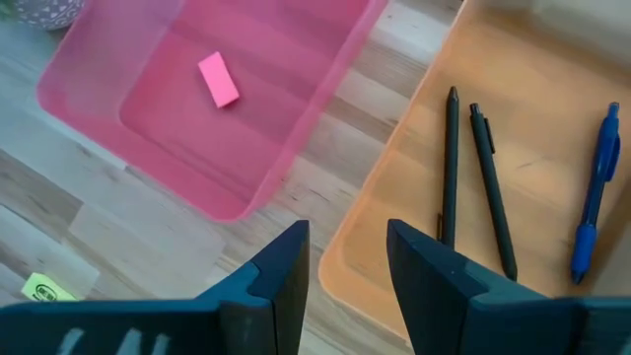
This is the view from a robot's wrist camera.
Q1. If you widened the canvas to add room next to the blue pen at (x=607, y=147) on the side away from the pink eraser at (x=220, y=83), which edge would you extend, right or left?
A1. right

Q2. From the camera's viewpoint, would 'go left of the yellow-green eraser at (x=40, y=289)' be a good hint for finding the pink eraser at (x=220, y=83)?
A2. no

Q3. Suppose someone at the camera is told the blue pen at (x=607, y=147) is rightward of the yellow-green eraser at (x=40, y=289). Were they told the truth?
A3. yes

